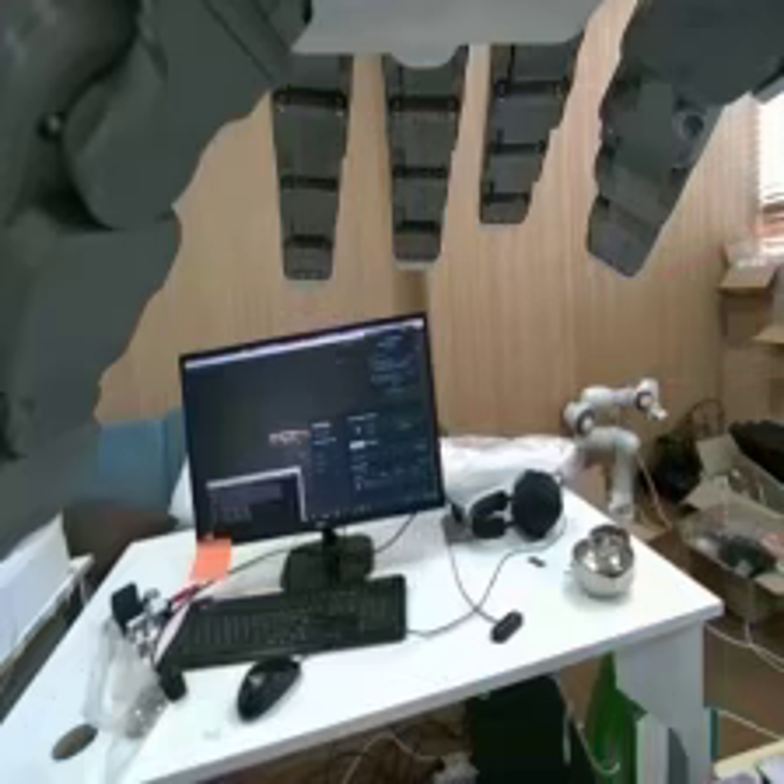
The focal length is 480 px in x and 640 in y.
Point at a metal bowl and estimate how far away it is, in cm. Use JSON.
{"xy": [603, 565], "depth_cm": 85.4}
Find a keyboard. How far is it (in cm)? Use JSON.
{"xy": [215, 631], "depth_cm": 87.7}
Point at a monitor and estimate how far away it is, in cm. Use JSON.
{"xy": [323, 432], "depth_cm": 102.5}
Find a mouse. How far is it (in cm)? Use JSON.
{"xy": [264, 684], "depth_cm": 71.2}
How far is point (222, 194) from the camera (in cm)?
246.5
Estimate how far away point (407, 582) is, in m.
0.963
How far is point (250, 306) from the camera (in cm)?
255.1
